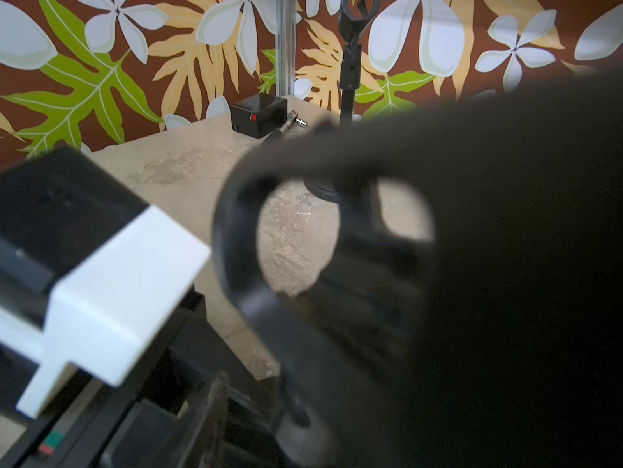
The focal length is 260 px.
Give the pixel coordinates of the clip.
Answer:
[239,250]

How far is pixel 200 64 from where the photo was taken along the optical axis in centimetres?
55.5

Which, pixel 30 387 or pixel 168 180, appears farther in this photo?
pixel 168 180

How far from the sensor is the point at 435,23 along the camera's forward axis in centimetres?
46.4

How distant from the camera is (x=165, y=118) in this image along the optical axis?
55.0 cm

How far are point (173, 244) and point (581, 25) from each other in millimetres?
549

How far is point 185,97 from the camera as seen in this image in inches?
22.09

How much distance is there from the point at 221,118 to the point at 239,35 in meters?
0.187

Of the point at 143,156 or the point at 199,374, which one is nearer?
the point at 199,374

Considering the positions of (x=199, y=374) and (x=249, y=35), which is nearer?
(x=199, y=374)

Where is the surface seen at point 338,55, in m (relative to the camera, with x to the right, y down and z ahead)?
(0.061, -0.382, 0.609)

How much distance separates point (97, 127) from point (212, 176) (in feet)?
0.898

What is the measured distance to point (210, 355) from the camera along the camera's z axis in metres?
0.117

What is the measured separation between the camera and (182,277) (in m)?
0.062

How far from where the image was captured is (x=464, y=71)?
467mm

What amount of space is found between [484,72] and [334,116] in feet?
0.983

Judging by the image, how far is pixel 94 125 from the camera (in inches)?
18.11

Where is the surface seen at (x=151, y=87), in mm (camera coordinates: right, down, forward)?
(-323, -273, 502)
